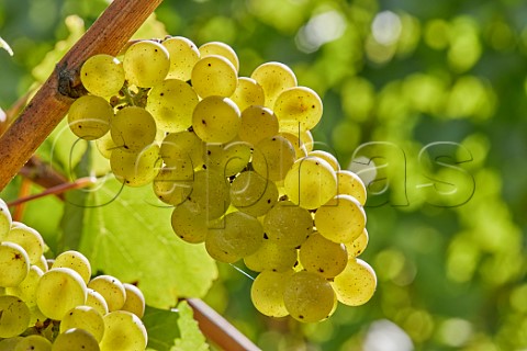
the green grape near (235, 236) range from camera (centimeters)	35.9
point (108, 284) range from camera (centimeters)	36.4
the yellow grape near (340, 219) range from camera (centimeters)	35.7
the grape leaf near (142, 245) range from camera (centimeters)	49.5
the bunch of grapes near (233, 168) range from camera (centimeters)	36.7
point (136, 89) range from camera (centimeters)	36.8
